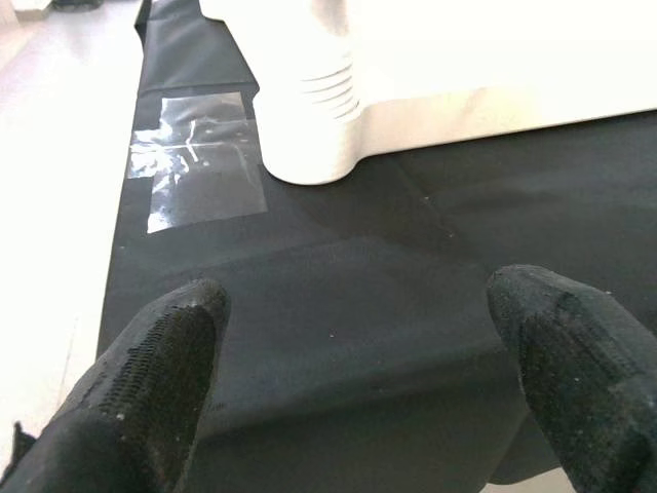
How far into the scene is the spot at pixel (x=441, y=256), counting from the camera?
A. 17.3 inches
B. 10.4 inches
B
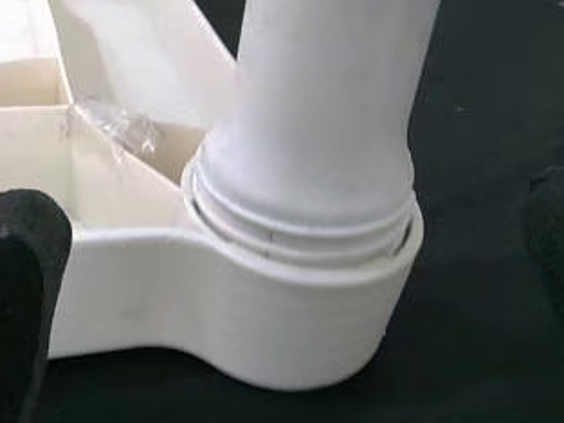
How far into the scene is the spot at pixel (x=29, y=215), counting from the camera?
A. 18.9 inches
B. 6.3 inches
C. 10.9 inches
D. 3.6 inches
D
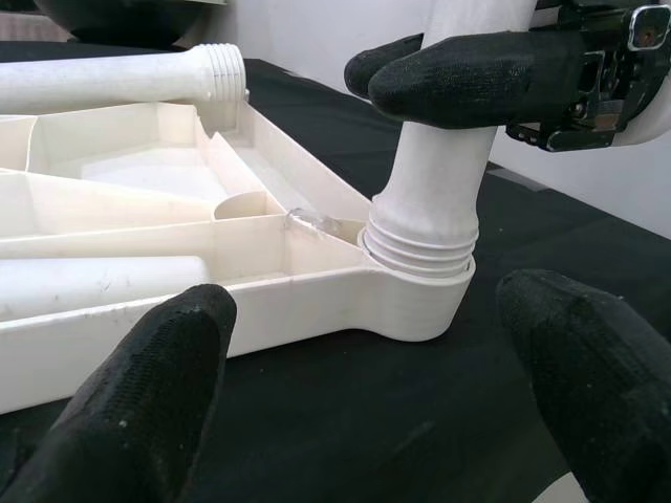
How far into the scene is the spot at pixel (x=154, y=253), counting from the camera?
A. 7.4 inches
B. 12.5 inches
A
